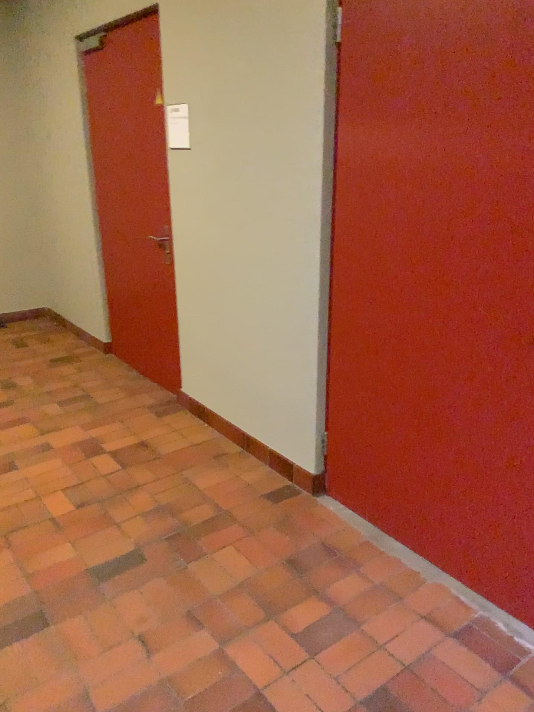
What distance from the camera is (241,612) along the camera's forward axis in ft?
6.58

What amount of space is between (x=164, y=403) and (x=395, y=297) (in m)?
1.95

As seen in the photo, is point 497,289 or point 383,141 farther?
point 383,141

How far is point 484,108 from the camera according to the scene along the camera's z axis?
1699mm

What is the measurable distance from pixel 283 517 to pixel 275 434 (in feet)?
1.59

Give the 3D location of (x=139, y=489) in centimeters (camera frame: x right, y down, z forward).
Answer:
(-59, 65, 273)

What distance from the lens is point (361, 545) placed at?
235cm

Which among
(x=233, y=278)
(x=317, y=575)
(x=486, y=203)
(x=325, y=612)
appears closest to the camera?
(x=486, y=203)

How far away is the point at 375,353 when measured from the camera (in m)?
2.27

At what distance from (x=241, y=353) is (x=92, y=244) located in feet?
7.16

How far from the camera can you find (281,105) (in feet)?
7.91

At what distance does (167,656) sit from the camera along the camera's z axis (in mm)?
1834

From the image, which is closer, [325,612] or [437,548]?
[325,612]

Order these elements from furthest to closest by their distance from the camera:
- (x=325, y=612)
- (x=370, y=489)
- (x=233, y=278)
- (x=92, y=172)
(x=92, y=172) > (x=233, y=278) > (x=370, y=489) > (x=325, y=612)

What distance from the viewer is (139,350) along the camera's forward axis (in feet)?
13.5

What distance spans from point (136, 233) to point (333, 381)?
1.97 meters

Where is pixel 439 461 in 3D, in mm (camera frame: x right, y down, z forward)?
(622, 407, 2117)

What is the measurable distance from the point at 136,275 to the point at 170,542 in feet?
6.83

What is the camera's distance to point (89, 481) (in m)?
2.80

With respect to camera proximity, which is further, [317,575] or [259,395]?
[259,395]

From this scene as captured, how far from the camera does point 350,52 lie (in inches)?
81.5

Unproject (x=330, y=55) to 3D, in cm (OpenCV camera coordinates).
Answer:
(23, -106, 213)

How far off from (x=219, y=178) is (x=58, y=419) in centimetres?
168
